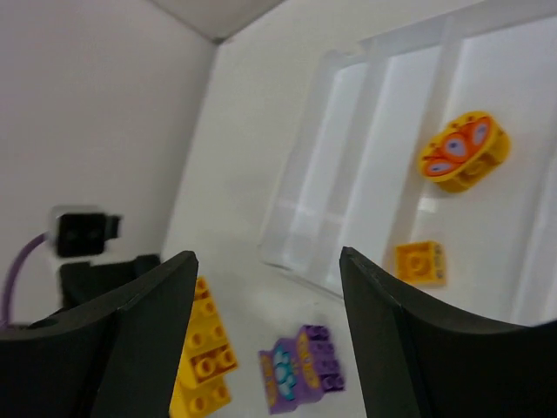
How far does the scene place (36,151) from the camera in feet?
2.115

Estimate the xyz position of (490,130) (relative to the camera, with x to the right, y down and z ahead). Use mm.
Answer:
(151, -58, 244)

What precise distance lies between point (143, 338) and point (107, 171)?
0.726m

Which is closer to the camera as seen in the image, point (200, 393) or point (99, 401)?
point (99, 401)

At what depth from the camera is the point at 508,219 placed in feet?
0.814

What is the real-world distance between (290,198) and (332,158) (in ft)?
0.229

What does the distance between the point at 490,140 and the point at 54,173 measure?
2.386 feet

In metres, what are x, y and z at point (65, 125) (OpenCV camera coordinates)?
(-0.423, -0.169, 0.671)

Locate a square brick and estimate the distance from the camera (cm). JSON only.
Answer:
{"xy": [421, 262], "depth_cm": 26.7}

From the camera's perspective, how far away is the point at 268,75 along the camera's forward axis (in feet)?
1.895

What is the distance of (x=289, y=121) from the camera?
49.6 centimetres

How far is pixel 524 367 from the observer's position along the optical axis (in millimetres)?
41

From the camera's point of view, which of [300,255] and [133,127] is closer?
[300,255]

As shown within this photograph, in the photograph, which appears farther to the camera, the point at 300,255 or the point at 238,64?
the point at 238,64

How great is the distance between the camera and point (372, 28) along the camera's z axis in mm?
414

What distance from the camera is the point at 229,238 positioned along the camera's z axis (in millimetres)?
541

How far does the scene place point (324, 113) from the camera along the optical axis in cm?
43.1

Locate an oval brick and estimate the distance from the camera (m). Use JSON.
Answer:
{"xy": [462, 150], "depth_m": 0.255}

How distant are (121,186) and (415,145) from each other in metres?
0.649
